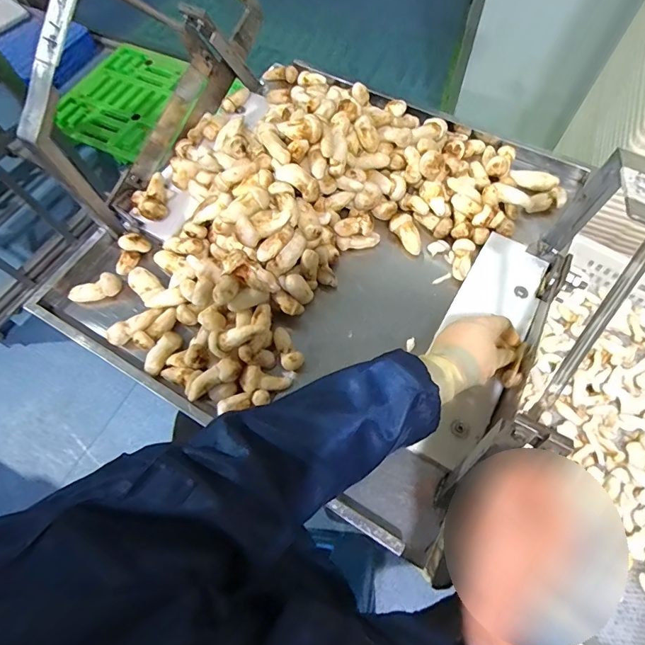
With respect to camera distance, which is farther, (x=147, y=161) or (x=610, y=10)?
(x=610, y=10)

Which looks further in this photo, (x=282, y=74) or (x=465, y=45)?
(x=465, y=45)

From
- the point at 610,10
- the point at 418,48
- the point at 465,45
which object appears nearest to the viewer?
the point at 610,10

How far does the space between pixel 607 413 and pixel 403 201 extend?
502mm

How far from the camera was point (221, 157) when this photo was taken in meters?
0.60

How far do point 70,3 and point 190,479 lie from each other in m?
0.49

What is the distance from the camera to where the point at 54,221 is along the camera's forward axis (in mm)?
1628

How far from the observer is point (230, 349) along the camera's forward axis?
0.51 m

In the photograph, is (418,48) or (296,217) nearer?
(296,217)

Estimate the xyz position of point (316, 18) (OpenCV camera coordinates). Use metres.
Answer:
(-0.027, -1.317, 1.739)

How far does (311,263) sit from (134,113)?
57.89 inches

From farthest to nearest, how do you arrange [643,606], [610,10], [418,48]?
[418,48]
[610,10]
[643,606]

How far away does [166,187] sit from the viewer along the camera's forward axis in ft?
2.07

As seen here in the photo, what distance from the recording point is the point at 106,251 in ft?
2.08

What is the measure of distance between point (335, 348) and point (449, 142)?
360 millimetres

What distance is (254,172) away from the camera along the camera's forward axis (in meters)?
0.55

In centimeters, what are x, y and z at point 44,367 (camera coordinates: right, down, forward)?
(-90.3, 14.5, 140.1)

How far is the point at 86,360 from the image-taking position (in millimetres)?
1377

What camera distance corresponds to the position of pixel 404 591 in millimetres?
1047

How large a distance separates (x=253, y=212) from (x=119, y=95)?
1474mm

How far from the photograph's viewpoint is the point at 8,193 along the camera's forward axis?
1.69 metres

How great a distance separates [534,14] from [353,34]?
35.81 inches

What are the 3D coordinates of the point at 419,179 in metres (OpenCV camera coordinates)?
(0.139, -0.205, 0.583)
